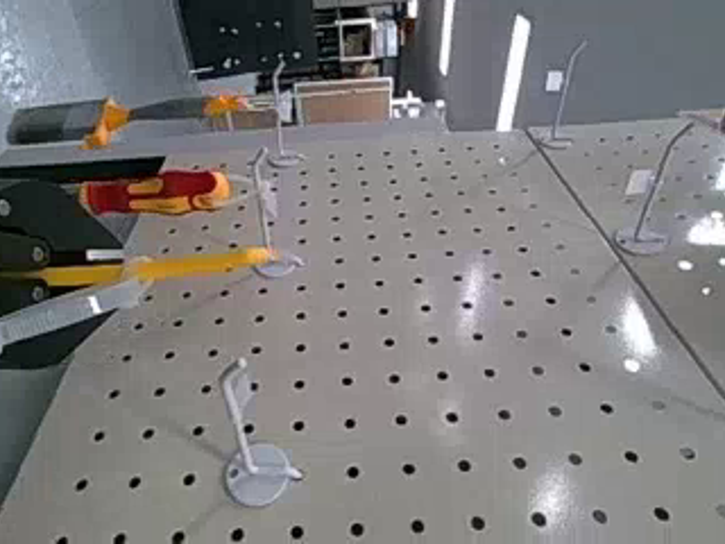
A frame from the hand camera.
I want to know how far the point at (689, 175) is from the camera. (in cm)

47.4

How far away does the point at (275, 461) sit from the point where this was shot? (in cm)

25.5

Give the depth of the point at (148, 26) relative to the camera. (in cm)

336.0

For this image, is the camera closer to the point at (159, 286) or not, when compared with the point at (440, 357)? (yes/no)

no

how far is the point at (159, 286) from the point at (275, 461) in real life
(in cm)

17.9

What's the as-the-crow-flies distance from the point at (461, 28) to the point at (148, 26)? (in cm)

246.5

